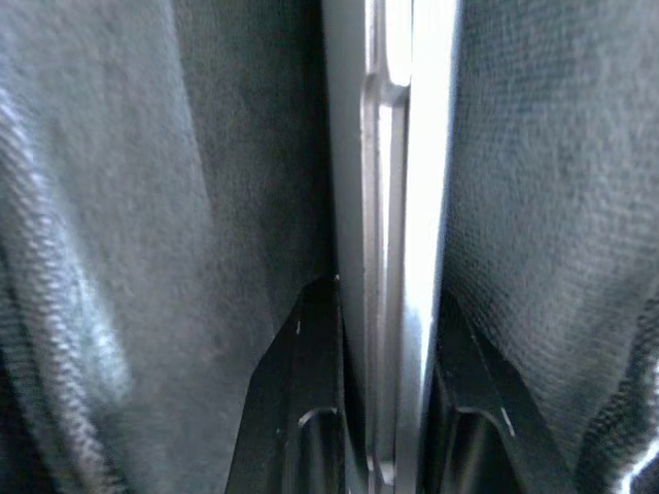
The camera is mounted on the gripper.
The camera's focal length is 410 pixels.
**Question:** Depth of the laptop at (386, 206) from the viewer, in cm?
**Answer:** 5.5 cm

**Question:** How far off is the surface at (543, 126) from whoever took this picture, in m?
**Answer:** 0.060 m

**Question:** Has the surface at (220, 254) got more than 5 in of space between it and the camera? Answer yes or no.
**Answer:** no

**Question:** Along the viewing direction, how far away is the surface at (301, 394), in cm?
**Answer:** 6.0 cm

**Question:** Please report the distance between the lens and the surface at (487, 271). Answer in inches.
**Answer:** 3.0 in

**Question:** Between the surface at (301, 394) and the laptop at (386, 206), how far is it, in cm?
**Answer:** 3.0 cm

